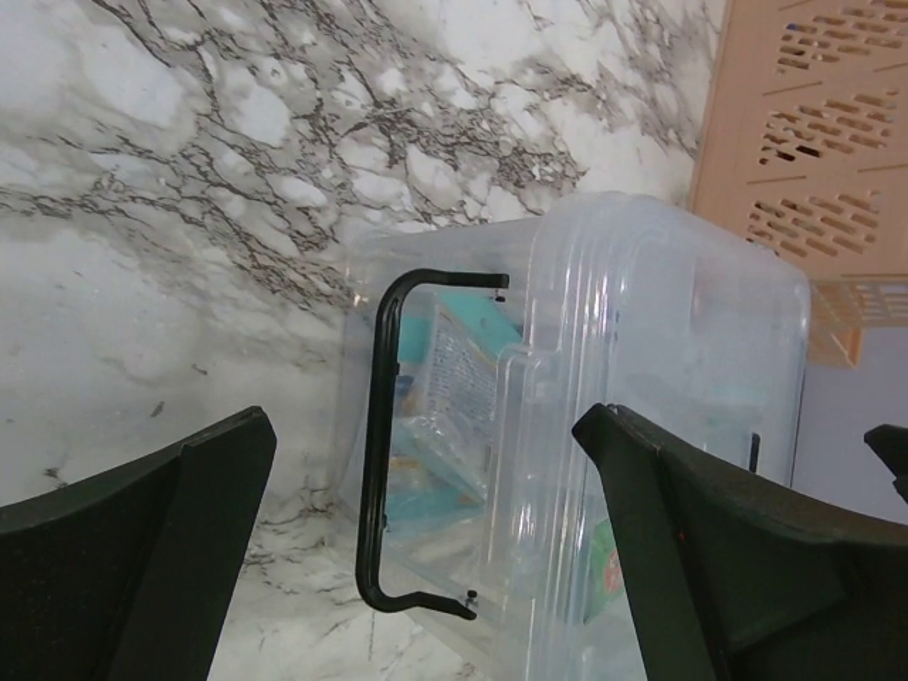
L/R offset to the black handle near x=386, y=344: left by 14 mm
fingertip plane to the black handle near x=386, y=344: 27 mm
